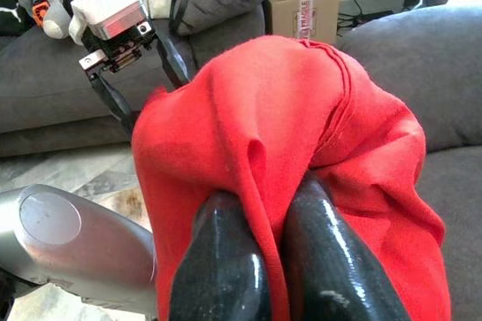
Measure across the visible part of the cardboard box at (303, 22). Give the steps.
True span ≈ 16.8 cm
Endpoints: (272, 22), (336, 22)
Apparent span = 336 − 272 = 64 px
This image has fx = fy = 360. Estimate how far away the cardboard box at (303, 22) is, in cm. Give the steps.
Depth = focal length × true span ÷ apparent span = 360 × 16.8 ÷ 64 = 94.5 cm
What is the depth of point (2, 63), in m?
0.915
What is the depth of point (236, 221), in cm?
6.4
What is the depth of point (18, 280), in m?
0.283
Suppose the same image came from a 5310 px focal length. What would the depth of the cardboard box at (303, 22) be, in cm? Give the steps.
Depth = focal length × true span ÷ apparent span = 5310 × 16.8 ÷ 64 = 1393.9 cm
